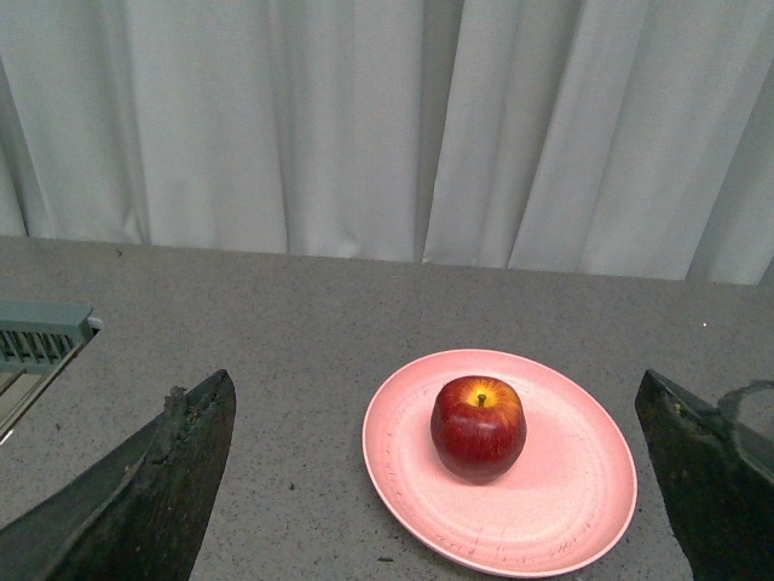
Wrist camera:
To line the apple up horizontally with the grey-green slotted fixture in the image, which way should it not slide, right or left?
right
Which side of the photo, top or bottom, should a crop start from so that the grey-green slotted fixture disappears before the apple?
top
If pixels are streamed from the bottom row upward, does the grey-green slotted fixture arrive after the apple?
yes
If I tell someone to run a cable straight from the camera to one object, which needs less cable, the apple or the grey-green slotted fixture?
the apple
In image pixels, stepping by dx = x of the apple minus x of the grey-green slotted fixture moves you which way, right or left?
right
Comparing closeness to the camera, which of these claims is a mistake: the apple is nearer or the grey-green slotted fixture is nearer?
the grey-green slotted fixture is nearer
